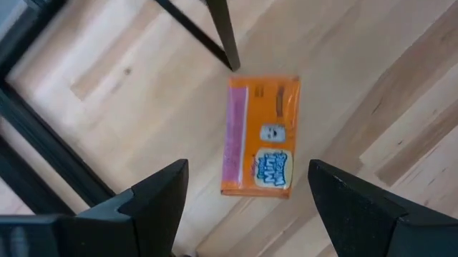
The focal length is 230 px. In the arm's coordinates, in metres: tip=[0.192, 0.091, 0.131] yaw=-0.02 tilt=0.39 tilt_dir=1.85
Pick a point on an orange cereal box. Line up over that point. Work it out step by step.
Orange cereal box: pixel (261, 135)
Going straight down, the gripper lands at: (253, 165)
Gap right in the image ≈ 0.005 m
Gap up in the image ≈ 0.017 m
Image right, in the arm's axes = (cos(yaw), sin(yaw)) = (cos(-0.02), sin(-0.02)) = (1.000, -0.020)
Image up, in the arm's axes = (-sin(yaw), cos(yaw)) = (0.020, 1.000)
Move = gap right × image right + gap up × image up = 0.005 × (1.000, -0.020) + 0.017 × (0.020, 1.000) = (0.005, 0.017) m
Target = tip + move = (0.192, 0.091) + (0.005, 0.017) = (0.197, 0.108) m
Distance to move = √(0.005² + 0.017²) = 0.018 m
Lined up before the move (within 0.02 m)? 0.018 < 0.02, so yes
